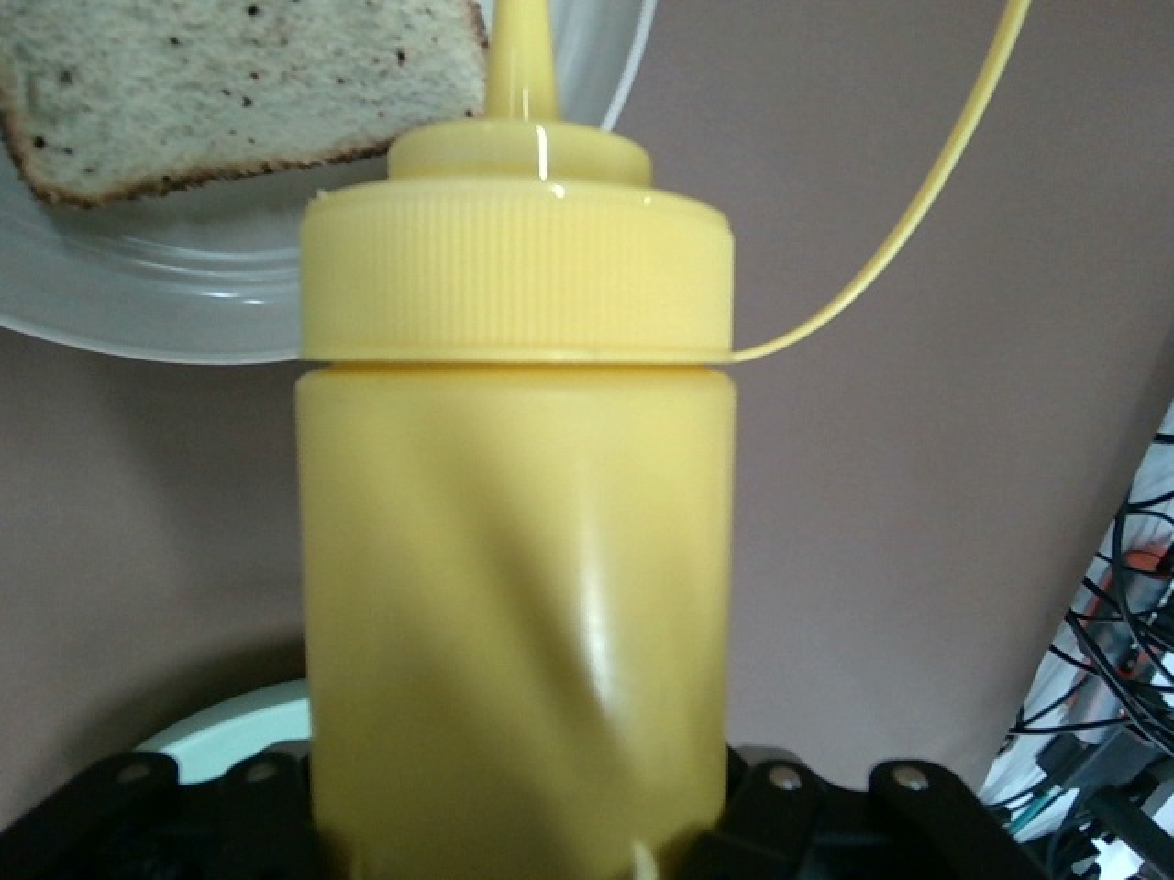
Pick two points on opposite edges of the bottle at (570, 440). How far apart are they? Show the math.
True span ~ 5.6 cm
Opposite edges: (298, 440), (732, 440)
Span in the image = 732 - 298 = 434 px
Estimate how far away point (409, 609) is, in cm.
8.1
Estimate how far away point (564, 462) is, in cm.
7.9
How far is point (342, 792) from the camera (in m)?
0.09
